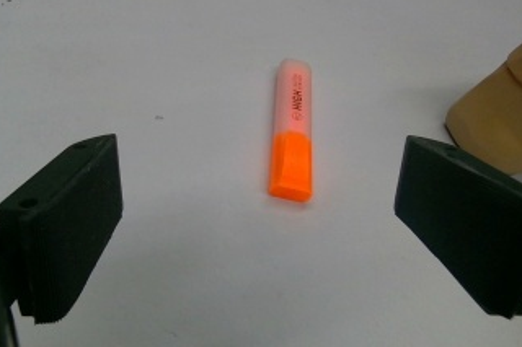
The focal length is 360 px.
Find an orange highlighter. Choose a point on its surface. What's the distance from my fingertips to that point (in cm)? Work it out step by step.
Where the fingertips would meet: pixel (268, 157), depth ≈ 11.2 cm
Orange highlighter: pixel (292, 147), depth ≈ 21.4 cm
Forward = object depth − fingertip depth = 21.4 − 11.2 = 10.2 cm
Right of the fingertips ≈ 2.4 cm
Down from the fingertips ≈ -0.5 cm
Distance = √(forward² + right² + down²) = √(10.2² + 2.4² + (-0.5)²) = 10.5 cm
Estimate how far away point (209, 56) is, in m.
0.275
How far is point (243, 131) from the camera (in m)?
0.233
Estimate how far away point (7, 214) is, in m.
0.064
